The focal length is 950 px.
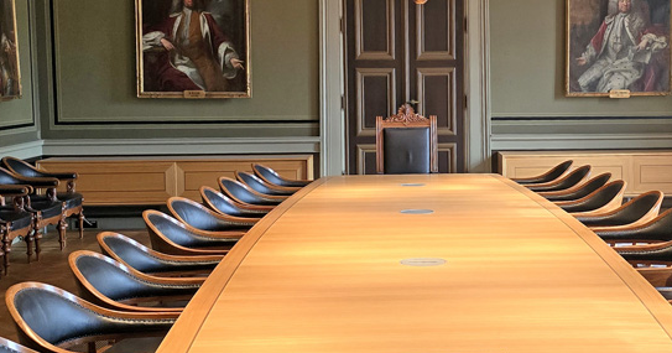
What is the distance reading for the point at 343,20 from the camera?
345 inches

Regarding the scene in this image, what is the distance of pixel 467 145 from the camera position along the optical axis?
887 centimetres

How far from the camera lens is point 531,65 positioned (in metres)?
8.76

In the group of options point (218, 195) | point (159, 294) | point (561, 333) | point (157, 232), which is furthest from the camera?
point (218, 195)

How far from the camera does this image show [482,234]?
375cm

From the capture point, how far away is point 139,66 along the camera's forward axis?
8.79 metres

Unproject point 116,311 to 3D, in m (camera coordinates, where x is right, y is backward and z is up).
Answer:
(-0.66, -3.01, -0.41)

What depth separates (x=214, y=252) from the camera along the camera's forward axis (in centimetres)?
407

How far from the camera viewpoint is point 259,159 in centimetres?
888

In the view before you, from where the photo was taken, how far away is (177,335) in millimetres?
2425

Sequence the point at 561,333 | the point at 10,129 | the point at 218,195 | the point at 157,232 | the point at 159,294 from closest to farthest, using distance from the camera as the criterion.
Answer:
1. the point at 561,333
2. the point at 159,294
3. the point at 157,232
4. the point at 218,195
5. the point at 10,129

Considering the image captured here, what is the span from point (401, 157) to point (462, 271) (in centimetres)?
374

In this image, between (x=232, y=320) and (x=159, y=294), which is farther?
(x=159, y=294)

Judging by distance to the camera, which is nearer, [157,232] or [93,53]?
[157,232]

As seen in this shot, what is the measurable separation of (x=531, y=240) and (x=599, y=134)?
5.47m

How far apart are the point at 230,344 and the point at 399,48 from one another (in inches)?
265

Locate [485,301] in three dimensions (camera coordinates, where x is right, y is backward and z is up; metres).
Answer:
(0.42, -2.62, -0.35)

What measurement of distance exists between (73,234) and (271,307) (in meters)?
6.31

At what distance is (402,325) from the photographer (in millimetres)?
2390

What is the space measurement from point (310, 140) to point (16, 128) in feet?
8.22

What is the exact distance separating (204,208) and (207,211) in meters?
0.03

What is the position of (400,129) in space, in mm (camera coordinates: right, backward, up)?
(464, -6759, 336)

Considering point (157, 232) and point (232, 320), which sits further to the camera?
point (157, 232)
